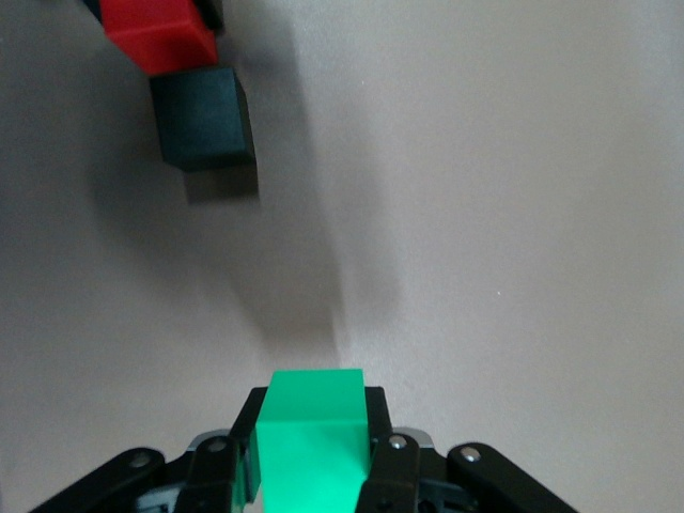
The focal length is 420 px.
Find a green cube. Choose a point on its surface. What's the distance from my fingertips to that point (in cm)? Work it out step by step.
Where the fingertips would meet: pixel (317, 408), depth ≈ 16.4 cm
Green cube: pixel (311, 440), depth ≈ 12.3 cm
Forward = object depth − fingertip depth = 12.3 − 16.4 = -4.1 cm
Right of the fingertips ≈ 0.1 cm
Down from the fingertips ≈ -0.5 cm
Straight-line distance = √(forward² + right² + down²) = √((-4.1)² + 0.1² + (-0.5)²) = 4.1 cm
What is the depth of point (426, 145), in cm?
21.5
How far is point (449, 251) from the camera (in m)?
0.220
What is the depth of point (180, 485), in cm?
10.0
